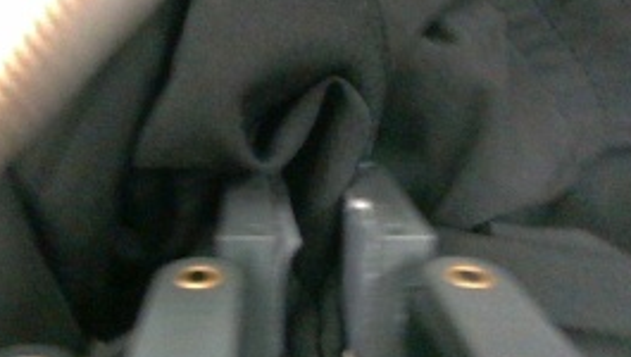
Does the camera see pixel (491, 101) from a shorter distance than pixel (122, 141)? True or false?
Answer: False
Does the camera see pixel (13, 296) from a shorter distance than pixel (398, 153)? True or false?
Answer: True
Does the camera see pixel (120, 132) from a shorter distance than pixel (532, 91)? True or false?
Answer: True
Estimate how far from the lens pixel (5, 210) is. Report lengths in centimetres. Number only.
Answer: 7.3
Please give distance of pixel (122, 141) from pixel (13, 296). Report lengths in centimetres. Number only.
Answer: 2.8
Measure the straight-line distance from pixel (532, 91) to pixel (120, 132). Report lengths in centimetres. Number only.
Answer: 8.1
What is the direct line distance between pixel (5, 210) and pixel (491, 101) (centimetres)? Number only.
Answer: 8.5
